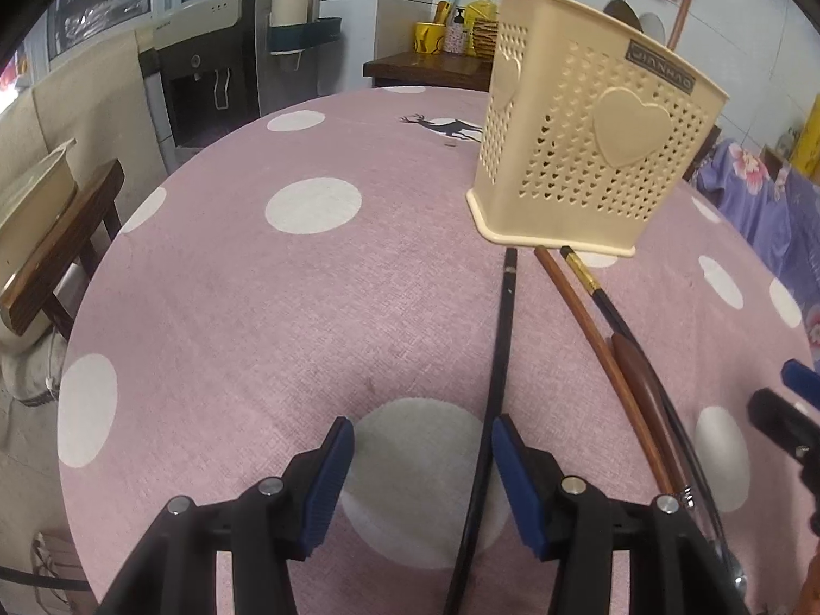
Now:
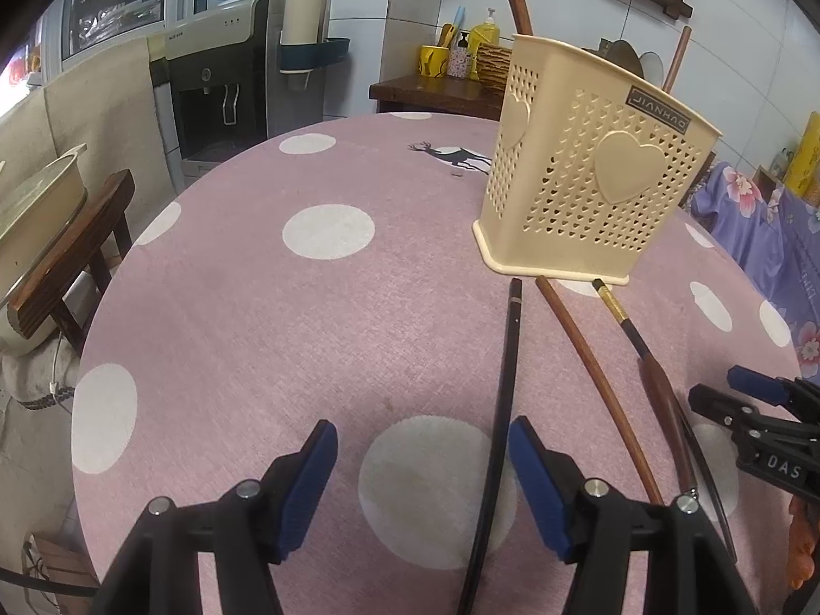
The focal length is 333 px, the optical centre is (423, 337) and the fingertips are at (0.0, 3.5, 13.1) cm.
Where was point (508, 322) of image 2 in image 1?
[502, 294]
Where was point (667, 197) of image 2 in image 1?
[674, 162]
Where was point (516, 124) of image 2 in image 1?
[507, 83]
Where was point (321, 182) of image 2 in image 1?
[307, 157]
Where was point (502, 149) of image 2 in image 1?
[493, 110]
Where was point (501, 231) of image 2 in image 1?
[495, 197]
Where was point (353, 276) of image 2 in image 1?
[335, 249]
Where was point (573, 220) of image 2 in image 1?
[573, 185]
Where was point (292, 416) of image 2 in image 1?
[268, 400]
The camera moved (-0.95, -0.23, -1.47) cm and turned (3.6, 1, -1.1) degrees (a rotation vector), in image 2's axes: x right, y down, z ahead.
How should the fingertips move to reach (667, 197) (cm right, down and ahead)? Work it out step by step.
Match in image 1: (674, 162)
Lens distortion: too large to triangulate
Depth by eye: about 16.6 cm
Right of the camera: about 16.6 cm
Down from the camera: about -9.5 cm
From the fingertips = (right, down, depth) - fingertips = (16.6, -9.5, 16.6) - (0.0, 3.5, 13.1) = (16.6, -13.0, 3.5) cm
If I closed now, would that point be between the fingertips? no
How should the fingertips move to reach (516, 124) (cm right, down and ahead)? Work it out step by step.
Match in image 1: (507, 83)
Lens distortion: too large to triangulate
Depth by eye: about 15.6 cm
Right of the camera: about 5.3 cm
Down from the camera: about -12.2 cm
From the fingertips = (right, down, depth) - fingertips = (5.3, -12.2, 15.6) - (0.0, 3.5, 13.1) = (5.3, -15.7, 2.5) cm
If I closed now, would that point be between the fingertips? no
